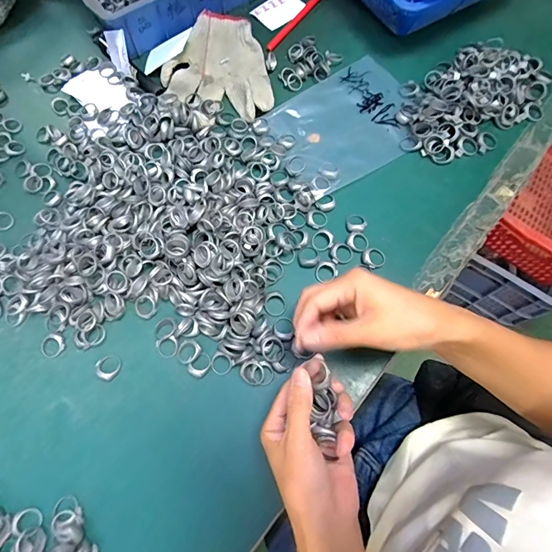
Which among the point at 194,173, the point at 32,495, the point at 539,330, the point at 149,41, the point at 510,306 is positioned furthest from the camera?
the point at 539,330

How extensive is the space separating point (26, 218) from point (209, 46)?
1.089 feet

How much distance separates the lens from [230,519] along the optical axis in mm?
350

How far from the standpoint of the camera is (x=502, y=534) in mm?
244

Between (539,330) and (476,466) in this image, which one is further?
(539,330)

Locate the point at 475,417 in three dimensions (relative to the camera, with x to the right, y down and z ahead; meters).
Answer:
(0.227, 0.159, 0.469)

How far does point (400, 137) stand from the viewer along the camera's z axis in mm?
478

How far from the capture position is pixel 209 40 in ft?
1.735

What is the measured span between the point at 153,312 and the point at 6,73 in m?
0.438

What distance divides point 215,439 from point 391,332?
0.190 metres

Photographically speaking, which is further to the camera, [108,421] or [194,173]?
[194,173]

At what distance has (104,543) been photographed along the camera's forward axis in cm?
33.9

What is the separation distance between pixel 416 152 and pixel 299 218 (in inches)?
6.39

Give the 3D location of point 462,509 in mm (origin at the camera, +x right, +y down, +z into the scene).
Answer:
(122, 153, 275)

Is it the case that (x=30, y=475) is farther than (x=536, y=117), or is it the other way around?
(x=536, y=117)

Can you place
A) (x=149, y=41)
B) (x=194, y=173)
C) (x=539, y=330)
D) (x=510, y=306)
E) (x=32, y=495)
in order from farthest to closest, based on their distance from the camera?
(x=539, y=330) → (x=510, y=306) → (x=149, y=41) → (x=194, y=173) → (x=32, y=495)

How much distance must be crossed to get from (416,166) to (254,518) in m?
0.395

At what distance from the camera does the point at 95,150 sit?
0.461m

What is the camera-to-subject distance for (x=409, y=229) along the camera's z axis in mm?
433

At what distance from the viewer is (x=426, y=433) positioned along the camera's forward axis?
45.3cm

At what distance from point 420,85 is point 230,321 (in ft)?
1.285

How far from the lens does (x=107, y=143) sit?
46.6 centimetres

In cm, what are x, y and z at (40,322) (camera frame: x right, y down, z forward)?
(-24.1, 4.7, 39.8)
